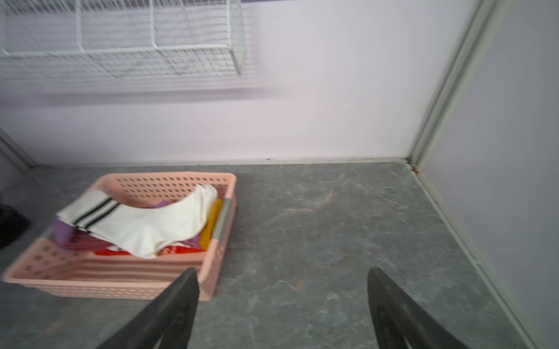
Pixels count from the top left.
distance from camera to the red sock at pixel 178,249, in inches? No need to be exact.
15 in or so.
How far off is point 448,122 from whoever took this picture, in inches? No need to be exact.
Around 18 in.
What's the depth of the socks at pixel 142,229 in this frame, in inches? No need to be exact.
That's 14 in.
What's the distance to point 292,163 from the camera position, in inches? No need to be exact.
23 in.
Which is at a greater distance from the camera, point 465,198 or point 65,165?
The more distant is point 65,165.
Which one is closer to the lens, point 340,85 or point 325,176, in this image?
That would be point 340,85.
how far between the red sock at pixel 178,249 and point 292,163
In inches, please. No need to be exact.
That's roughly 14 in.
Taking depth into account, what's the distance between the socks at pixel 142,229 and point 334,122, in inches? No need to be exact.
Just about 19 in.
